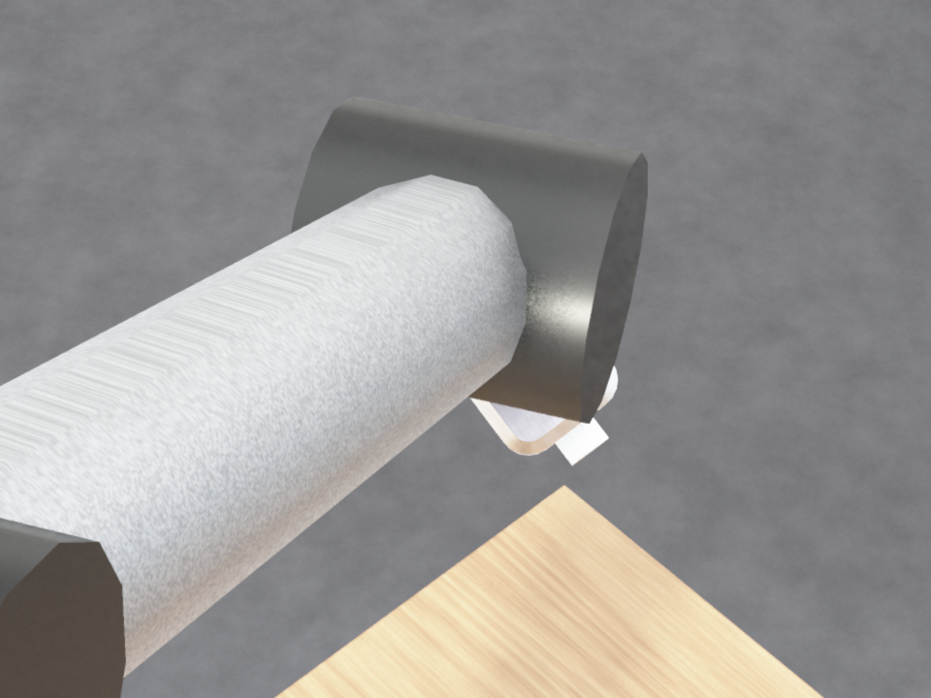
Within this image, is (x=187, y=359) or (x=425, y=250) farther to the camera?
(x=425, y=250)

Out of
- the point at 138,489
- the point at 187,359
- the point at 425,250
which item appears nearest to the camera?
the point at 138,489

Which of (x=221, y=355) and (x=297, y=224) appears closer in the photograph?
(x=221, y=355)

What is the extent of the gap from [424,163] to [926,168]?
2204mm

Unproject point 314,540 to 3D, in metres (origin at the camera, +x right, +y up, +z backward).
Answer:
(-0.163, -0.207, -2.290)

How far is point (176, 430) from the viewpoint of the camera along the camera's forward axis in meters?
0.41

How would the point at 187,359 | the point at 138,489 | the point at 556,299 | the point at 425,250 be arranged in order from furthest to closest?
the point at 556,299 > the point at 425,250 > the point at 187,359 > the point at 138,489

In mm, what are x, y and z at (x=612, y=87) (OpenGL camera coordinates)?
(194, 345, -2800)

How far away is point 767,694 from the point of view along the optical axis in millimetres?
1049

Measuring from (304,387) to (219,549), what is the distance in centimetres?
5.1

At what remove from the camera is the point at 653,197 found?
2.66 metres

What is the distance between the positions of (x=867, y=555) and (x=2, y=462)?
198.3 cm

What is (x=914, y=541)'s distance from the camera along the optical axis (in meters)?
2.29

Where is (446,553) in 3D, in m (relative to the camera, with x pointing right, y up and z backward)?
(-0.020, -0.219, -2.278)

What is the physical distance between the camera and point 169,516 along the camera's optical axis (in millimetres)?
393

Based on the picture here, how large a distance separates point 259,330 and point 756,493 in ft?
6.31

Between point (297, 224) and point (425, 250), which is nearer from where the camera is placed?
point (425, 250)

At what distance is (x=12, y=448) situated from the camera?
0.38 metres

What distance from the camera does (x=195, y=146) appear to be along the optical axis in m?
2.72

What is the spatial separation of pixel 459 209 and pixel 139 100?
2.29 m

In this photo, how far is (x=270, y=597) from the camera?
2239mm

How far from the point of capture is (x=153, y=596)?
15.28 inches

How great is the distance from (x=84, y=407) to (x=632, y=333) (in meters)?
2.12
